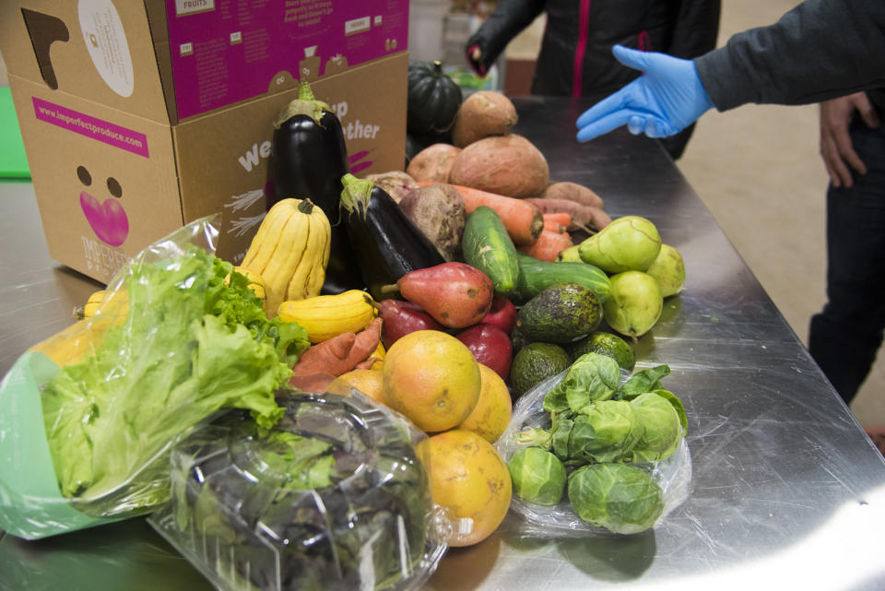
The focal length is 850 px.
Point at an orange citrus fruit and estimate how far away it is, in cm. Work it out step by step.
Position in the image: (466, 483)
Endpoints: (447, 431), (487, 537)
Apparent size = √((487 - 447)² + (537 - 431)²) = 113 px
Actual size ≈ 9.3 cm
Depth = focal length · actual size / apparent size = 850 · 9.3 / 113 = 70.0 cm
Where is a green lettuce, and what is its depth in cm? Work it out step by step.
Position in the image: (163, 378)
Endpoints: (58, 483), (250, 291)
Apparent size = √((250 - 58)² + (483 - 291)²) = 272 px
Actual size ≈ 20.3 cm
Depth = focal length · actual size / apparent size = 850 · 20.3 / 272 = 63.4 cm
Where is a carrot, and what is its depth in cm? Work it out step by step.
Position in the image: (508, 212)
Endpoints: (419, 182), (541, 230)
Apparent size = √((541 - 419)² + (230 - 182)²) = 131 px
Actual size ≈ 16.6 cm
Depth = focal length · actual size / apparent size = 850 · 16.6 / 131 = 107.7 cm
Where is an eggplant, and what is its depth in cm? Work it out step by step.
Position in the image: (315, 175)
Endpoints: (299, 85), (345, 289)
Apparent size = √((345 - 299)² + (289 - 85)²) = 209 px
Actual size ≈ 23.2 cm
Depth = focal length · actual size / apparent size = 850 · 23.2 / 209 = 94.4 cm
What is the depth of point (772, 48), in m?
1.065
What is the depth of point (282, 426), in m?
0.645
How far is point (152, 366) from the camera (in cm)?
62.7
